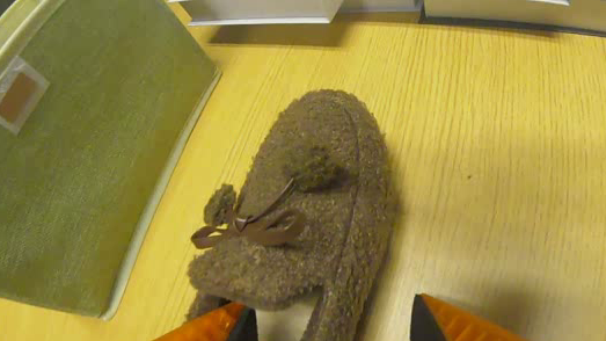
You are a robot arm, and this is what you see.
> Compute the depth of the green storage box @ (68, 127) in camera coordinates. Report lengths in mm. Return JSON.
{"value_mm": 207}
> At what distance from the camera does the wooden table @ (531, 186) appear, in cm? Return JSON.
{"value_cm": 18}
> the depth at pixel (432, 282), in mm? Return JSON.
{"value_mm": 183}
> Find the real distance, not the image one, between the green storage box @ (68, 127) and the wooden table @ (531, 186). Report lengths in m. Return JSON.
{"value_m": 0.28}
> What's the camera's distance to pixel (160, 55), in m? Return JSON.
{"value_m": 0.27}
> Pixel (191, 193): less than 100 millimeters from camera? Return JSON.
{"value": false}
